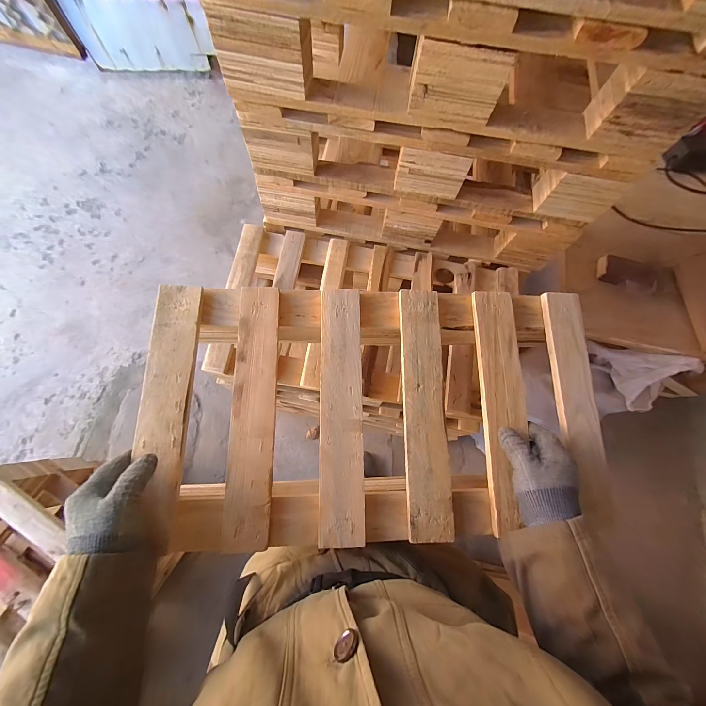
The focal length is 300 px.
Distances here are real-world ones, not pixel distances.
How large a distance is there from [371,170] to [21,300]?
1.943 m

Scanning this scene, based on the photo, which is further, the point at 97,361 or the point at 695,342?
the point at 97,361

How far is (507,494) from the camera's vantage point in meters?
0.412

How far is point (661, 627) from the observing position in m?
1.129

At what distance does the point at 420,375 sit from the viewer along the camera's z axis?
1.443 ft

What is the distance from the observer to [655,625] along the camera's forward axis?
1145 mm

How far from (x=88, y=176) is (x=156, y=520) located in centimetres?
217.4

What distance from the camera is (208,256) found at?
4.981 feet

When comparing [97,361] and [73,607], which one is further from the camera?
[97,361]

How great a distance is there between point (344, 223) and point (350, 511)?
0.587 meters

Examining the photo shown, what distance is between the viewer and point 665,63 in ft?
1.163

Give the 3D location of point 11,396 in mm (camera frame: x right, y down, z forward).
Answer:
(-1536, 195, 1360)

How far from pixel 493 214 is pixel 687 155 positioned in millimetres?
889

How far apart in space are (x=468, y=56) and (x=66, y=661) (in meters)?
0.738

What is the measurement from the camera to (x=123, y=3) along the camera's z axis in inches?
62.38

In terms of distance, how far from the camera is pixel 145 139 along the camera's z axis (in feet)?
5.815

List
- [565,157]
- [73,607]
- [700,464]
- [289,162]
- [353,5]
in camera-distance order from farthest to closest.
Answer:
[700,464]
[289,162]
[565,157]
[353,5]
[73,607]

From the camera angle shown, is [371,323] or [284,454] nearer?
[371,323]

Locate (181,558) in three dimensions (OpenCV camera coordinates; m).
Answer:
(-0.645, 0.773, 1.136)

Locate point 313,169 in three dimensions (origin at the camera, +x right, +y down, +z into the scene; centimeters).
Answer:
(-7.2, -34.0, 56.1)

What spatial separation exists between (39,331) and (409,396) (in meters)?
1.897

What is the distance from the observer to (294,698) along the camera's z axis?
197mm

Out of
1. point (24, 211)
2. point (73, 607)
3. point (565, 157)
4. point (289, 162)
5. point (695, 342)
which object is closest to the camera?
point (73, 607)
